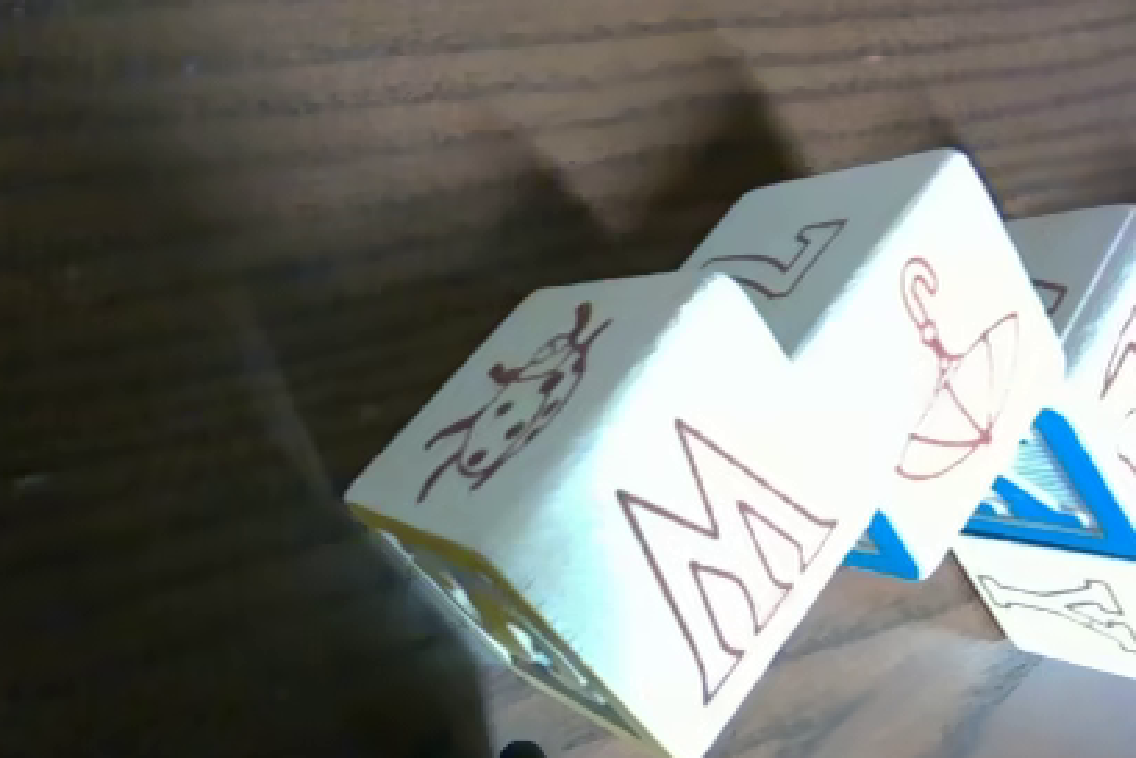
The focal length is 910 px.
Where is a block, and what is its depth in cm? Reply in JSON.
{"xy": [867, 254], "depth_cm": 8.1}
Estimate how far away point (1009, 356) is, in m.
0.092
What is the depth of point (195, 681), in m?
0.084
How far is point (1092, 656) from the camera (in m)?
0.135
